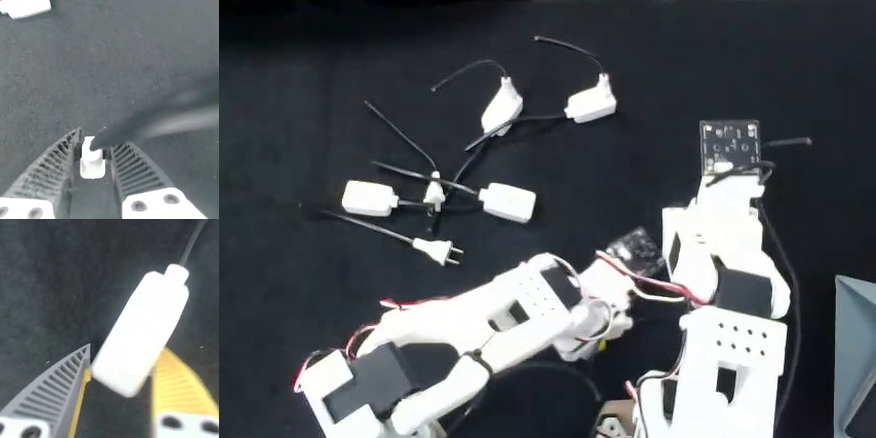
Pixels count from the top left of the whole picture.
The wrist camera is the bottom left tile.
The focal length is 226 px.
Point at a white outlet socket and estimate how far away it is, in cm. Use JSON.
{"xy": [143, 331], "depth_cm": 9.9}
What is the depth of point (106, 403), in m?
0.130
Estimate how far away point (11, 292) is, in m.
0.115
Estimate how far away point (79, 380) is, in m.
0.101
